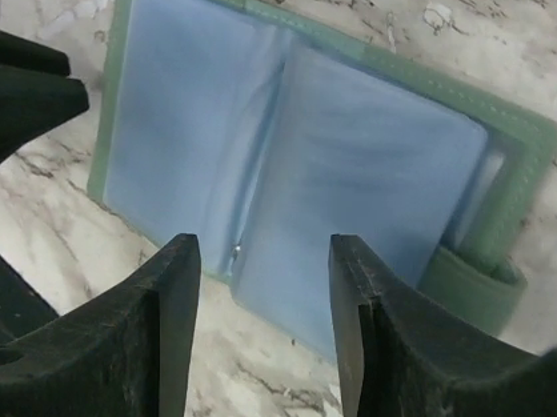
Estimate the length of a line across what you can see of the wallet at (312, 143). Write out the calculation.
True size: about 9.9 cm
Endpoints: (246, 306), (356, 38)
Apparent size = sqrt((356 - 246)^2 + (306 - 38)^2) = 290 px
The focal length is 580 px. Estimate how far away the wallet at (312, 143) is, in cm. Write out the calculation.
Distance from the camera = focal length * true size / apparent size = 580 * 9.9 / 290 = 19.8 cm
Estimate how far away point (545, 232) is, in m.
0.16
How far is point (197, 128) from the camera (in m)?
0.20
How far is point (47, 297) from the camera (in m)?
0.29
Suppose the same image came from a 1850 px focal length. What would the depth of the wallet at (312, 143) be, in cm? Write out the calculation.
Distance from the camera = focal length * true size / apparent size = 1850 * 9.9 / 290 = 63.2 cm
